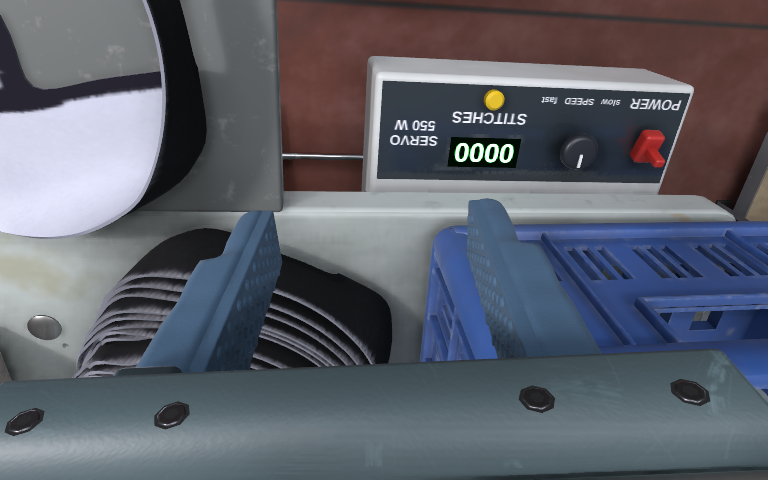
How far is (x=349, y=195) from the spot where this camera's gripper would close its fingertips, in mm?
224

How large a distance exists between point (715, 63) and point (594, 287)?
43.44 inches

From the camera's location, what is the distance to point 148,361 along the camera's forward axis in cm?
9.9

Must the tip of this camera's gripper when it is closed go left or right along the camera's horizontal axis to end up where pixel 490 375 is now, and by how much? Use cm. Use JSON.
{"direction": "right", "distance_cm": 1.9}

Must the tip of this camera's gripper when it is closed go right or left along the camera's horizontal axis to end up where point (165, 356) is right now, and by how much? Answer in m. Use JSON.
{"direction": "left", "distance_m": 0.039}

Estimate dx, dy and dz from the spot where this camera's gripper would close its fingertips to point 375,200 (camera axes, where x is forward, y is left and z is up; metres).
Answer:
(0.215, 0.003, 0.027)

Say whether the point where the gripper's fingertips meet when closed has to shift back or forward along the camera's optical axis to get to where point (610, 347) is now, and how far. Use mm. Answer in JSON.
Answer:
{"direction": "forward", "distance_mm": 88}

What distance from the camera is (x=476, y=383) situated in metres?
0.073

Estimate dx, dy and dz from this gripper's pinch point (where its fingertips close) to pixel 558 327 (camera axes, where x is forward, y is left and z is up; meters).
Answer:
(-0.063, -0.038, -0.020)

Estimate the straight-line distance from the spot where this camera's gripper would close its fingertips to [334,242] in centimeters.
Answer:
21.1

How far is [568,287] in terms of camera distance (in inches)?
12.23

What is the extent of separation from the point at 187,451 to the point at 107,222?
266mm

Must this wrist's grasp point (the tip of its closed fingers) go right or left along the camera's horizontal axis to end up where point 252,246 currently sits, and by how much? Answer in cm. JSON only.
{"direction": "left", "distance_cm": 3.2}

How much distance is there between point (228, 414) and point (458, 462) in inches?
1.25

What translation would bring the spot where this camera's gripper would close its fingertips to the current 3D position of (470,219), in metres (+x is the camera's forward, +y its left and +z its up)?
(-0.012, -0.030, 0.004)

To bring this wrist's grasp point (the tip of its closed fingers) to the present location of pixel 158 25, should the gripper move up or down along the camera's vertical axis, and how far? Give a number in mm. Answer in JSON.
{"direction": "up", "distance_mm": 100}

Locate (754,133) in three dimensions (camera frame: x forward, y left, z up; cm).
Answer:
(122.6, -89.5, 25.7)

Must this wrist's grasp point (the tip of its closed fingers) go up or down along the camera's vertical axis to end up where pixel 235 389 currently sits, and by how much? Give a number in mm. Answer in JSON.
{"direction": "down", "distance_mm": 24}

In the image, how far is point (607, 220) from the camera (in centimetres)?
39.0

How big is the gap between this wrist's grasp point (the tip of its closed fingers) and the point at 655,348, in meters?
0.175
